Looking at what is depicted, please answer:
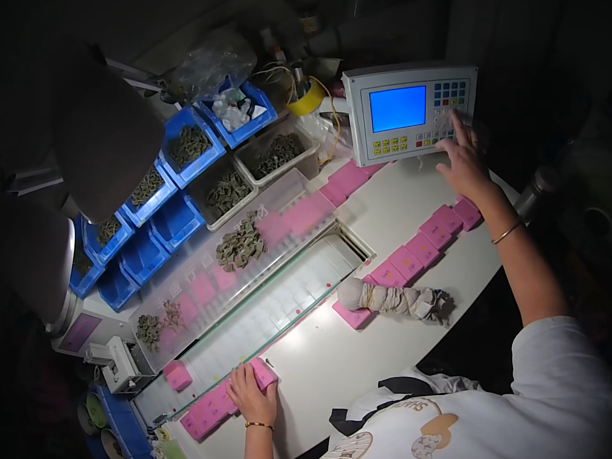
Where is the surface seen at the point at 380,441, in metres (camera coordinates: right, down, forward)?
(0.067, 0.219, 0.206)

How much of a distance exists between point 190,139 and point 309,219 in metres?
0.361

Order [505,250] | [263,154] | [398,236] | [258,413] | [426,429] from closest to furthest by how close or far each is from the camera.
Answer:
[426,429] < [505,250] < [258,413] < [398,236] < [263,154]

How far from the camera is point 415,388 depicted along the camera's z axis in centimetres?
35.2

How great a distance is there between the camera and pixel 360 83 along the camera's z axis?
0.385 meters

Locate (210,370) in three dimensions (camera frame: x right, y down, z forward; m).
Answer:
(-0.256, 0.358, 0.597)

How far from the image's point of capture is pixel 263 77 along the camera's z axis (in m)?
0.665

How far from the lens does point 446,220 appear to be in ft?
1.953

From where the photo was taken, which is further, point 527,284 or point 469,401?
point 527,284

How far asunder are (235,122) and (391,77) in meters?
0.326

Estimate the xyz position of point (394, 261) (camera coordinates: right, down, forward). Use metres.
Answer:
(0.199, 0.074, 0.587)

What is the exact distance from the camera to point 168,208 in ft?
2.318

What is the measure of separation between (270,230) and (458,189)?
1.510 feet

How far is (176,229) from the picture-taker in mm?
674

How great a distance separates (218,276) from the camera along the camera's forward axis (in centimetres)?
67.9

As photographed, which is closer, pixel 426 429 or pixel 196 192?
pixel 426 429

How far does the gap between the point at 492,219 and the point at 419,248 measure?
0.827ft

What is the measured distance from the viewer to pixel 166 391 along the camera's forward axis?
0.606 metres

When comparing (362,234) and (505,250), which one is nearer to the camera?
(505,250)

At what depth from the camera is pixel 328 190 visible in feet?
2.394

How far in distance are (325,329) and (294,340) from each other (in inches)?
5.34

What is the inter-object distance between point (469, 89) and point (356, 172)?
0.394 meters

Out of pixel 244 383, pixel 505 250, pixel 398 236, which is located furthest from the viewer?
pixel 398 236
